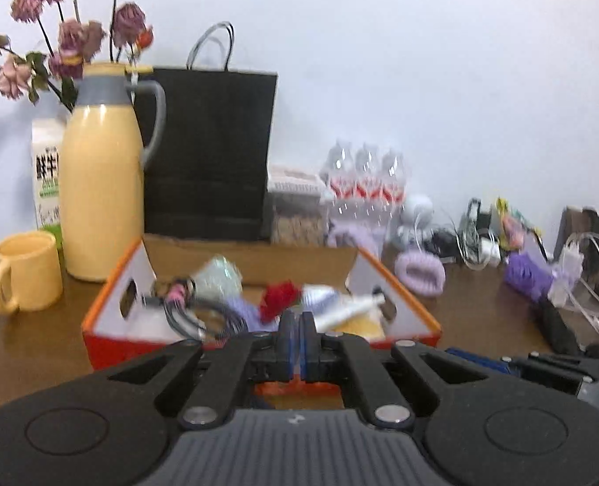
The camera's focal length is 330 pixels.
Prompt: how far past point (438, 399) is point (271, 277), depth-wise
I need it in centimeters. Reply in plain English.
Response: Just about 42.3 cm.

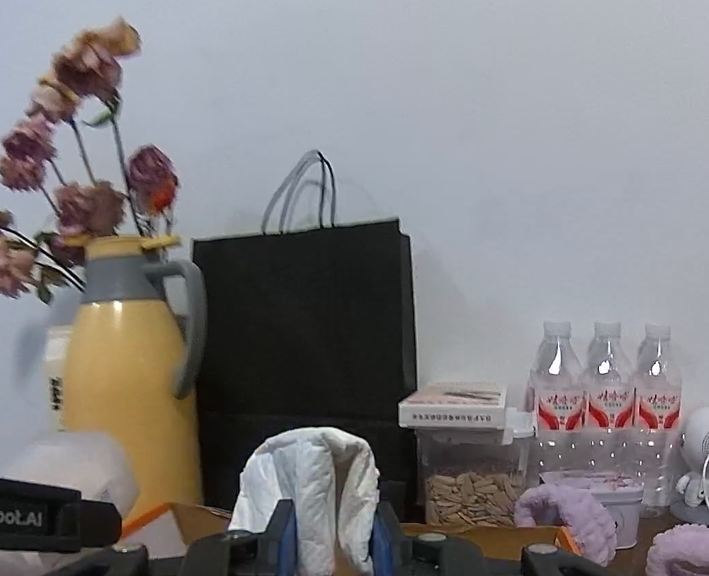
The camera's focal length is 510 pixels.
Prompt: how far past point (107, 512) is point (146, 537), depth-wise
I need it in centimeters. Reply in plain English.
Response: Just about 20.9 cm.

